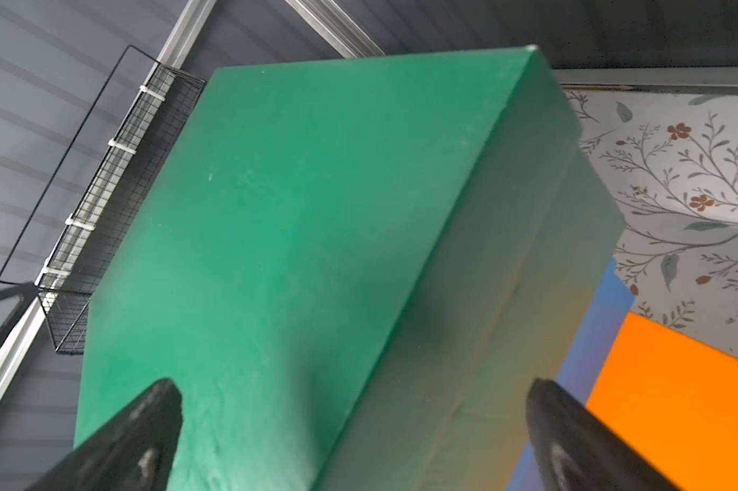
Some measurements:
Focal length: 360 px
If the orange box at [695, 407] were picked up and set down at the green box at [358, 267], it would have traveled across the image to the left.
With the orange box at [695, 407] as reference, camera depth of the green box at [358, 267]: closer.
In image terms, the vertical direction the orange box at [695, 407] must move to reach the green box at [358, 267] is up.
